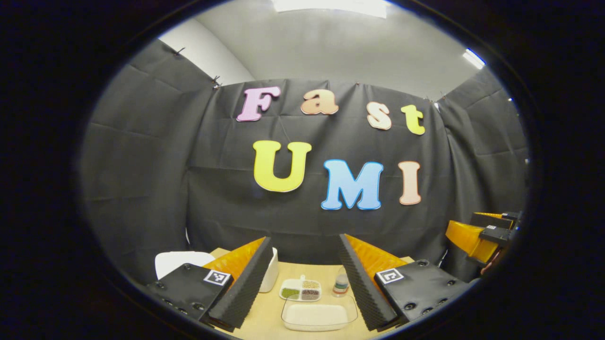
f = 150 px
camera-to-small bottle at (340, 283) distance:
39.0 centimeters
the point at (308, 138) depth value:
91.3 centimeters
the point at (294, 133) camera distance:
92.3 centimeters
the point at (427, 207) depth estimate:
73.1 centimeters
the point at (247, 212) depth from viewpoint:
86.1 centimeters
